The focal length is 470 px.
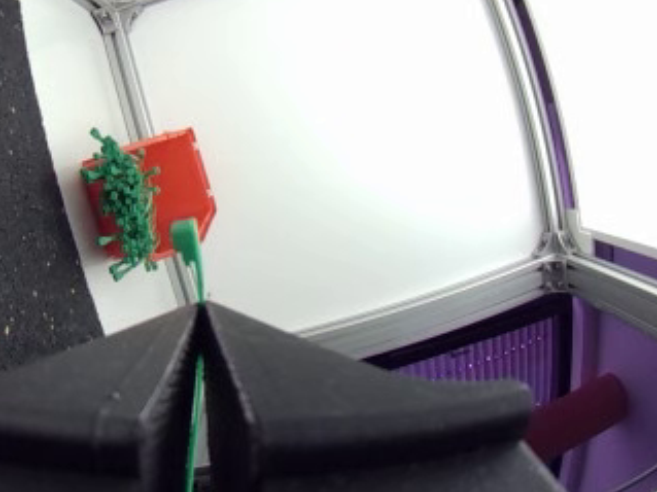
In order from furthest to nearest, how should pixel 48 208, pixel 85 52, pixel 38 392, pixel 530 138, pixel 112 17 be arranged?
pixel 530 138, pixel 112 17, pixel 85 52, pixel 48 208, pixel 38 392

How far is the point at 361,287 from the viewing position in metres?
0.91

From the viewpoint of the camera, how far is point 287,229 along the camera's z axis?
865 millimetres

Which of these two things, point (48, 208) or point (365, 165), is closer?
point (48, 208)

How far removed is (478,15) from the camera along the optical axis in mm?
827

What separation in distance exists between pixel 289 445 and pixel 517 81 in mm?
961

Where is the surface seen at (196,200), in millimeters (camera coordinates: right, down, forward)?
(-205, -70, 707)

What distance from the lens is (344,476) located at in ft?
0.14

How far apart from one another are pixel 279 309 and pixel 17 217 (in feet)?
1.98

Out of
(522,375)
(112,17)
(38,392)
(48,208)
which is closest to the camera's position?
(38,392)

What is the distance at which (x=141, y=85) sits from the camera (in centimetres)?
77.5

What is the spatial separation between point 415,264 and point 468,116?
0.30 metres

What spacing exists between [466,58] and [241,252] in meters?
0.58

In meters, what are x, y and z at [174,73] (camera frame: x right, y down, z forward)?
(-0.276, -0.319, 0.781)

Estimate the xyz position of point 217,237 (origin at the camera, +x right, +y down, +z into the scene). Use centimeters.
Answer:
(-20.6, -1.5, 85.3)

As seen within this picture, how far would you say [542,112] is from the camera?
84.9 centimetres

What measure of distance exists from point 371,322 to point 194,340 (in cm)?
80.6

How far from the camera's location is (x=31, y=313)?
32.7 centimetres

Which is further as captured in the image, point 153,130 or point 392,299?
point 392,299

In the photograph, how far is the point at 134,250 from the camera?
1.459ft

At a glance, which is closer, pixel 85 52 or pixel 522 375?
pixel 85 52

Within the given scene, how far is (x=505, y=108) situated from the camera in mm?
871

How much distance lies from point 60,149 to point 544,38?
832mm
